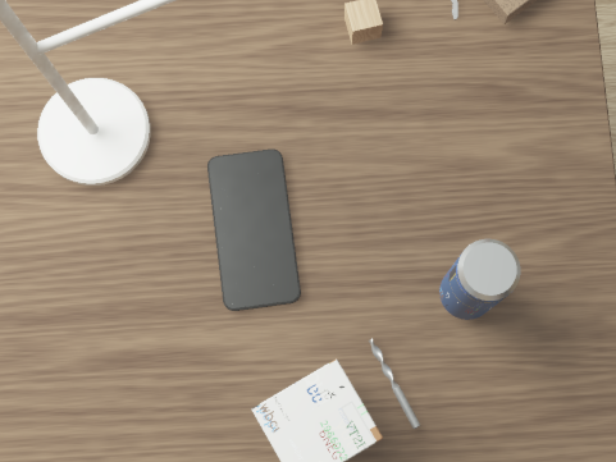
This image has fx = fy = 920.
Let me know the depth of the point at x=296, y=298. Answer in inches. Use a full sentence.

Seen from the camera, the point at x=296, y=298 lies at a depth of 34.9 inches.

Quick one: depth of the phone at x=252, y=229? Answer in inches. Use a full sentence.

Relative to the camera, the phone at x=252, y=229 sits at a depth of 35.5 inches.

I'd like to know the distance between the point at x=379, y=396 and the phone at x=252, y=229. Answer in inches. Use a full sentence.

From the point at x=379, y=396 to the phone at x=252, y=229 it is 8.0 inches.

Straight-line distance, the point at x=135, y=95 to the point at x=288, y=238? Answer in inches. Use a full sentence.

Between the point at x=135, y=95 and the point at x=288, y=238, the distance is 8.4 inches.

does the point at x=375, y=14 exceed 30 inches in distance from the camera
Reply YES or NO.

YES

